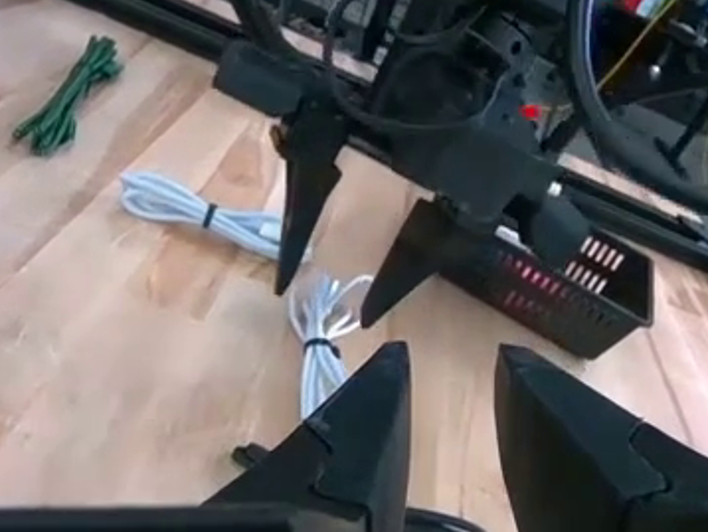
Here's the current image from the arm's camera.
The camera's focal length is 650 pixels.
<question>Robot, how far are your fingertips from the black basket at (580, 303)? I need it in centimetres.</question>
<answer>32.4 cm</answer>
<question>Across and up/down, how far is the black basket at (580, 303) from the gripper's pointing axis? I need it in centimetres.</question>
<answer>right 10.2 cm, then down 11.3 cm</answer>
